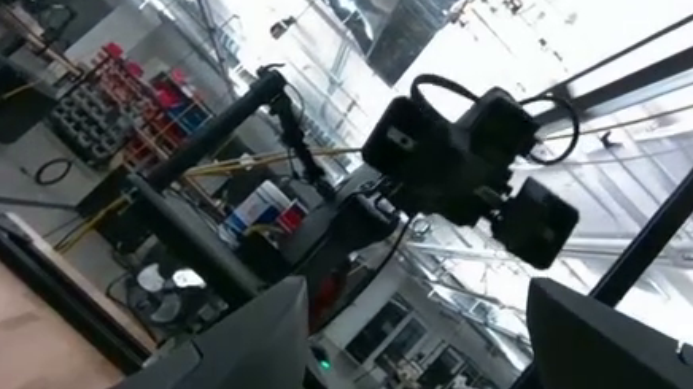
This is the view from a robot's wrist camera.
the spot at pixel (547, 32) distance from lens = 2.8 meters
point-to-point distance the spot at pixel (96, 316)–the spot at pixel (156, 18) = 4.6 meters
front-most of the spot at pixel (337, 43), the spot at pixel (668, 319) = The spot at pixel (668, 319)
